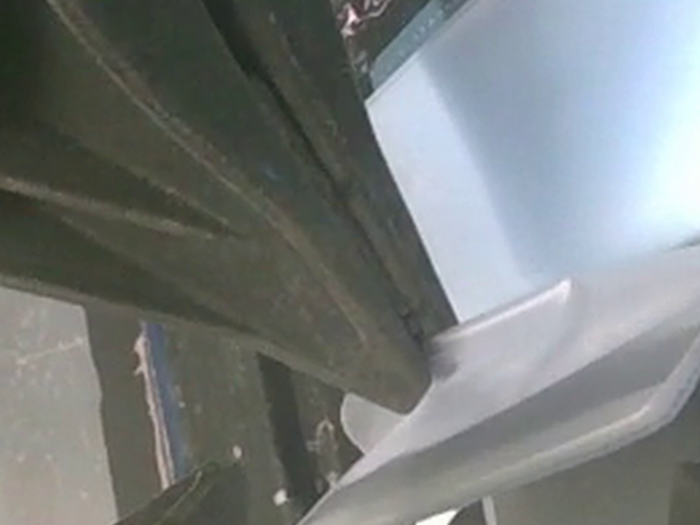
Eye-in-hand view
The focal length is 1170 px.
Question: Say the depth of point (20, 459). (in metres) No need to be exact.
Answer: Depth: 0.54 metres.

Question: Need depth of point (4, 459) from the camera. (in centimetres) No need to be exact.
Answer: It's 57 centimetres away.

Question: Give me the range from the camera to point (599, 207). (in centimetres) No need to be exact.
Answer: 20 centimetres.

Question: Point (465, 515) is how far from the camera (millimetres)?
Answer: Around 246 millimetres.

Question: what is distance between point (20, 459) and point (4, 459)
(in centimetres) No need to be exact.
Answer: The distance is about 3 centimetres.

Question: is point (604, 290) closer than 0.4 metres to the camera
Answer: yes

